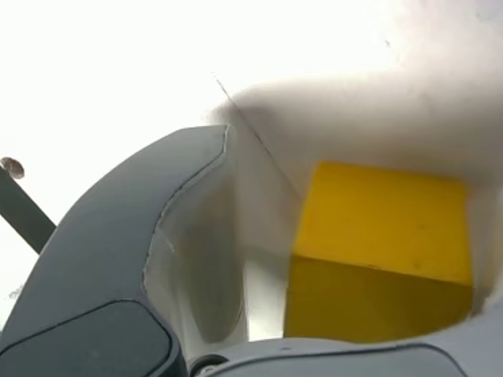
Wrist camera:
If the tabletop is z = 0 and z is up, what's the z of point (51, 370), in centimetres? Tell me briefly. Point (51, 370) is 9.5 cm above the tabletop.
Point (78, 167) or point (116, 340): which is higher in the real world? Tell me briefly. Of point (78, 167) and point (116, 340), point (116, 340) is higher.
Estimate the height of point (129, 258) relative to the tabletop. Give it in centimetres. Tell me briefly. Relative to the tabletop, the height of point (129, 258) is 7.5 cm.
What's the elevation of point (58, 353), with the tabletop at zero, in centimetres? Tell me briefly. Measured up from the tabletop, point (58, 353) is at 9.2 cm.
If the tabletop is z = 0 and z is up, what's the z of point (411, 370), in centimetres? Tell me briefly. Measured up from the tabletop, point (411, 370) is at 8.9 cm.
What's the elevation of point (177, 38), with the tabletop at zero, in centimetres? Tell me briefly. Relative to the tabletop, the height of point (177, 38) is 0.0 cm.
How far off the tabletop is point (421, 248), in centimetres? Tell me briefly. Relative to the tabletop, the height of point (421, 248) is 3.2 cm.
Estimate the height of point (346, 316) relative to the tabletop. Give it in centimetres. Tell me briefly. Measured up from the tabletop, point (346, 316) is at 4.3 cm.
